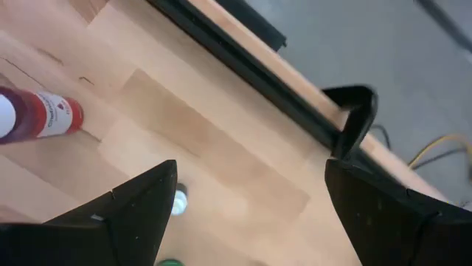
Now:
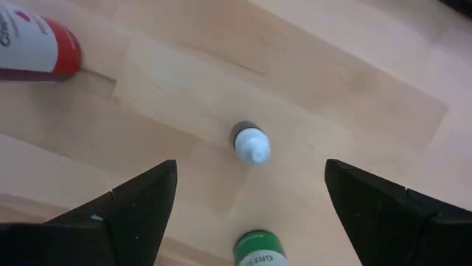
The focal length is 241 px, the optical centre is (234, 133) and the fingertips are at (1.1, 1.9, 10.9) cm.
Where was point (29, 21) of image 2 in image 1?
[62, 109]
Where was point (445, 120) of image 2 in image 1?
[308, 205]
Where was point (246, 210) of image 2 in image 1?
[166, 245]
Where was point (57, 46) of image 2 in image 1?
[72, 118]
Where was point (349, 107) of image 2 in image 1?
[249, 187]
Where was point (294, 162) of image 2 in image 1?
[207, 216]
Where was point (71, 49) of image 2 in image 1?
[78, 118]
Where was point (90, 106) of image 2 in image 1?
[80, 154]
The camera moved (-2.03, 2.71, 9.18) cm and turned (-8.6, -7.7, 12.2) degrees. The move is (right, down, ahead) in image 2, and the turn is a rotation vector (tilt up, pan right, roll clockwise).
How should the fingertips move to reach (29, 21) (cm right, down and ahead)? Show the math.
Same point in image 1: (62, 109)
Lens distortion: small
Without the rotation = (62, 109) rotated by (8.6, 7.7, -12.2) degrees = (100, 107)
Parallax in y = 107 - 21 = 86 px
Pixels from centre = 107 - 133 = -26 px
Depth = (focal length * move down - pixels from centre * move ahead) / parallax = (241 * 2.71 - (-26) * 9.18) / 86 = (653.11 - (-238.68)) / 86 = 891.79 / 86 = 10.4 cm
Right of the camera ≈ -9.0 cm
Down from the camera ≈ -4.9 cm
From the fingertips = (right, down, depth) - fingertips = (-9.0, -4.9, 10.4) - (1.1, 1.9, 10.9) = (-10.1, -6.8, -0.5) cm
Between the fingers? no
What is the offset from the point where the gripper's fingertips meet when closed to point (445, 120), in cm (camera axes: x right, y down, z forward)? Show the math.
Same point in image 1: (308, 205)
Lens distortion: small
Without the rotation = (308, 205) rotated by (8.6, 7.7, -12.2) degrees = (353, 149)
Parallax in x = 353 - 445 = -92 px
Pixels from centre = 353 - 234 = 119 px
Depth = (focal length * move right - pixels from centre * move ahead) / parallax = (241 * (-2.03) - 119 * 9.18) / (-92) = (-489.23 - 1092.42) / (-92) = -1581.65 / (-92) = 17.2 cm
Right of the camera ≈ 15.2 cm
Down from the camera ≈ -1.0 cm
From the fingertips = (right, down, depth) - fingertips = (15.2, -1.0, 17.2) - (1.1, 1.9, 10.9) = (14.1, -2.9, 6.3) cm
Between the fingers? no
